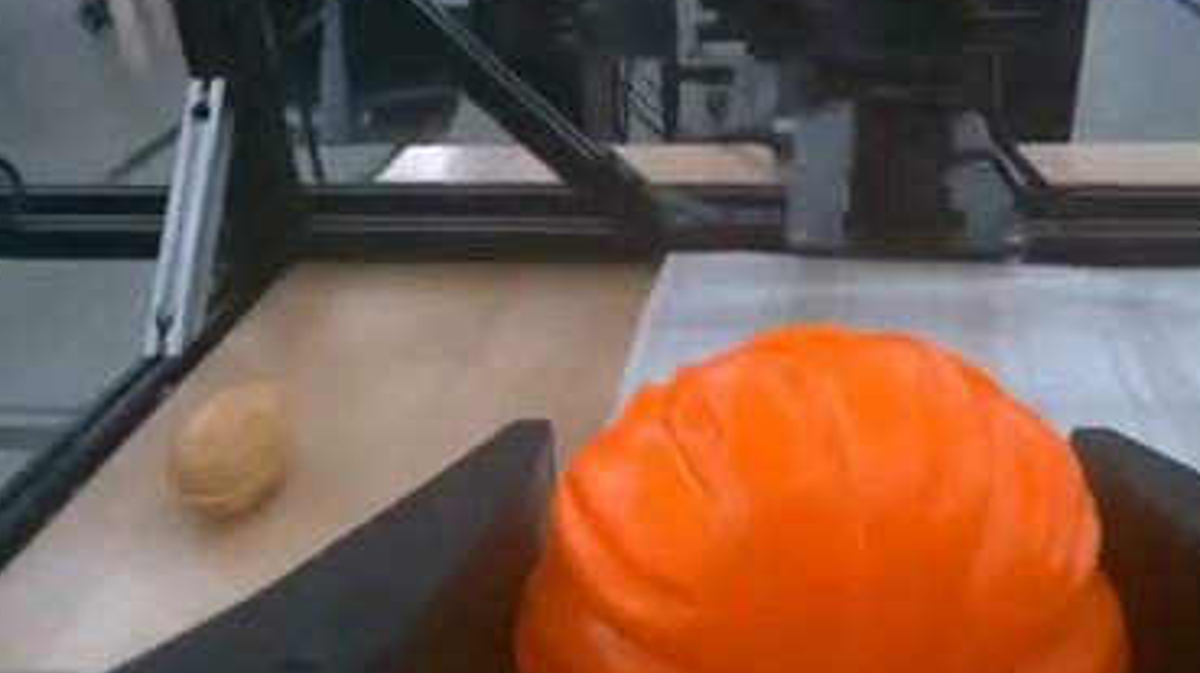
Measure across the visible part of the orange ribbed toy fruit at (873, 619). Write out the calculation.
Physical size ≈ 4.9 cm
Endpoints: (521, 619), (1120, 619)
Size in pixels = 1120 − 521 = 599 px
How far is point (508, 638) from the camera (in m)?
0.088
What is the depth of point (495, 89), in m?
0.558
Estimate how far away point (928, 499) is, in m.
0.080
